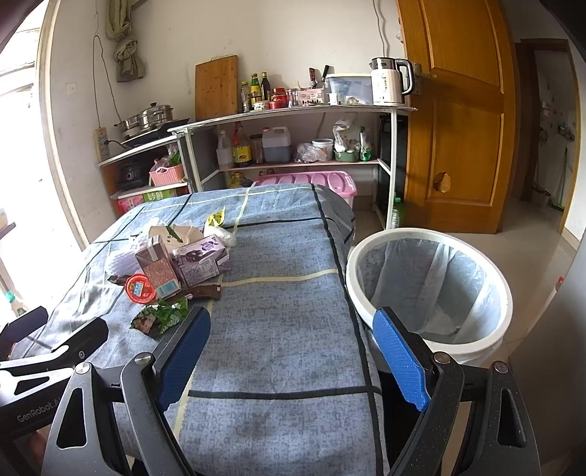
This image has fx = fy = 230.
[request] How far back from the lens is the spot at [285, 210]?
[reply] 45.3 cm.
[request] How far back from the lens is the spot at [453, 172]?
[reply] 106.3 cm.
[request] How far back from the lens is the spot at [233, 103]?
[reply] 124.8 cm.
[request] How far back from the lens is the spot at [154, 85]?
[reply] 122.7 cm.
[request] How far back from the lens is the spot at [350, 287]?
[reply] 25.5 cm.
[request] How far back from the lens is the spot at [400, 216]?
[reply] 116.8 cm.
